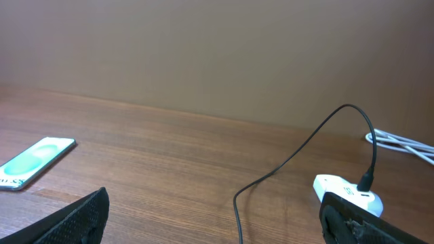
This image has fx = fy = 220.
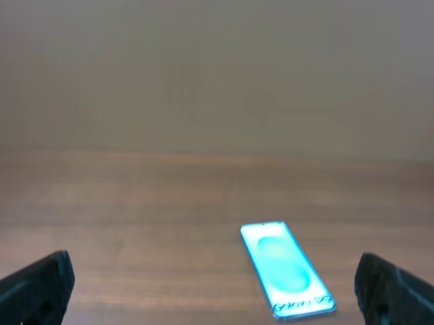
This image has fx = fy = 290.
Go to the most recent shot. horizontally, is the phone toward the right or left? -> Right
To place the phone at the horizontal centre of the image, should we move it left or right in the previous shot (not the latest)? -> Right
